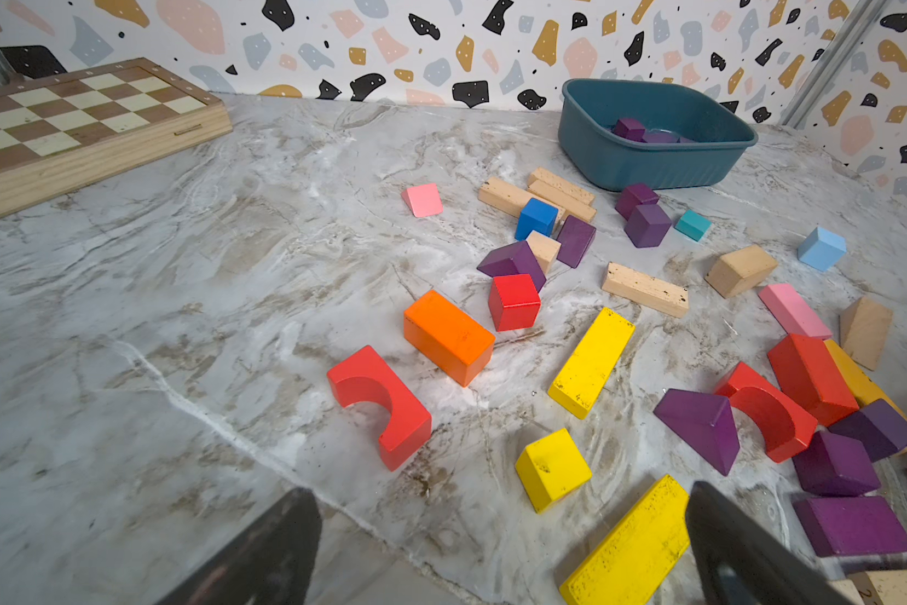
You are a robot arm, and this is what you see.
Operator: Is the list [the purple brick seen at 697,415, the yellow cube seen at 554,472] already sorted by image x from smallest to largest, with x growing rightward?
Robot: No.
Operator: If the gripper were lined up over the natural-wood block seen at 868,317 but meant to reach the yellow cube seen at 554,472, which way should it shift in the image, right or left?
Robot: Left.
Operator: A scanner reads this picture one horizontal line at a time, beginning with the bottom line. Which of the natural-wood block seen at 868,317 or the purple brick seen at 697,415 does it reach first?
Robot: The purple brick.
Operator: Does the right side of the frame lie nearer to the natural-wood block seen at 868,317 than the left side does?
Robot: Yes.
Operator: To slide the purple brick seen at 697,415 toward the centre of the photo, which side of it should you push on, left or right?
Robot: Right.
